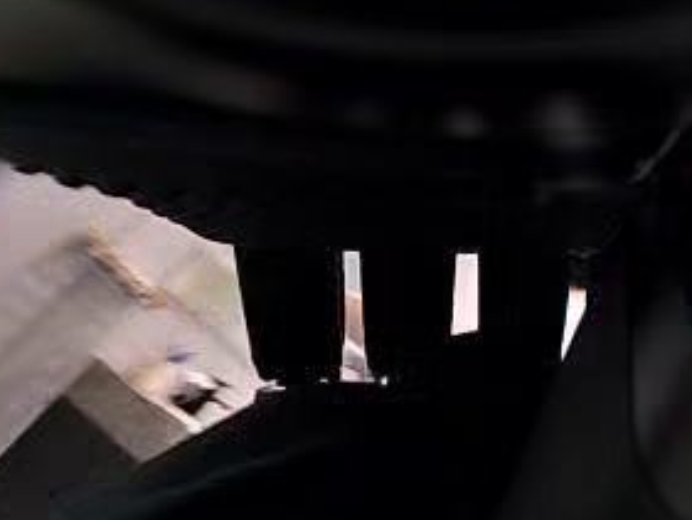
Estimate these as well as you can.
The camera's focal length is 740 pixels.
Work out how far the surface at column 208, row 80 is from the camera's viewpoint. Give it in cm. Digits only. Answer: 5.9
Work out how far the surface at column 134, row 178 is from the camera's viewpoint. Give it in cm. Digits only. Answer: 6.8
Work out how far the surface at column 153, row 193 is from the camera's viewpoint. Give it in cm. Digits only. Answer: 6.9
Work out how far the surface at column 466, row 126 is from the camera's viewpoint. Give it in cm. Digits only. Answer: 5.8
